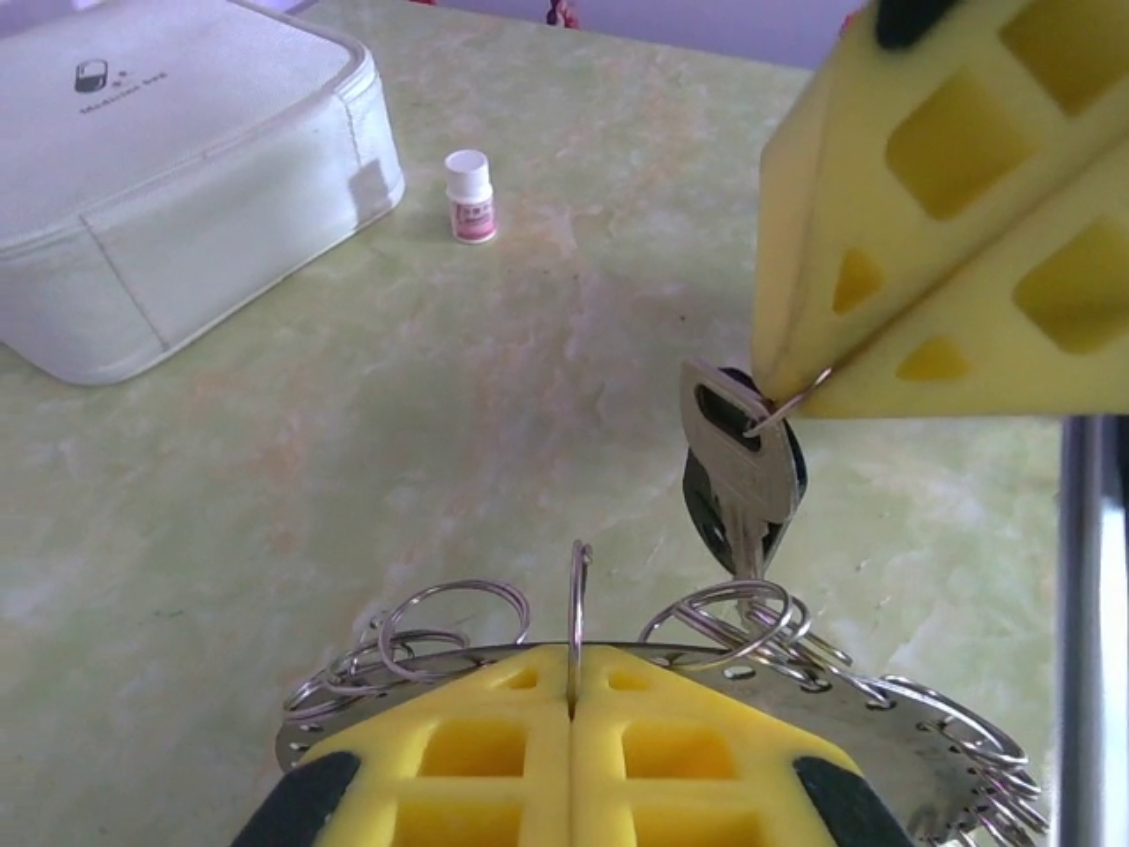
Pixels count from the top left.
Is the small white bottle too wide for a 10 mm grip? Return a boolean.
True
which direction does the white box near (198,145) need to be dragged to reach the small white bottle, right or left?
Right.
